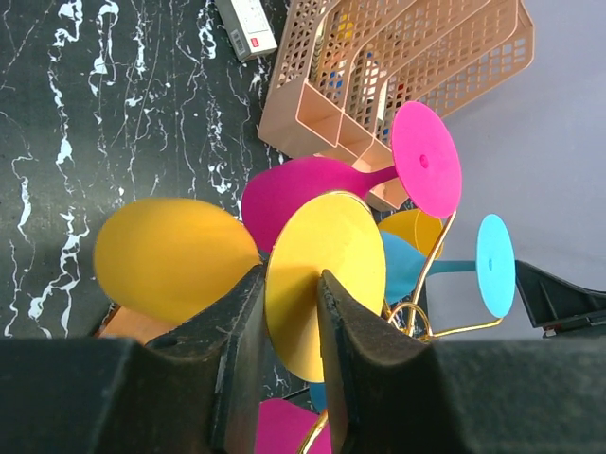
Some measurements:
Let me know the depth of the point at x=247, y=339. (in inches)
3.7 inches
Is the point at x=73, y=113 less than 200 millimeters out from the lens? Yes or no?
no
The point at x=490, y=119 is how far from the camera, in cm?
78.2 centimeters
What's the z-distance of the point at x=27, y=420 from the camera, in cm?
3.0 centimeters
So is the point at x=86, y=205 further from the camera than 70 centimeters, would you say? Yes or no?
no
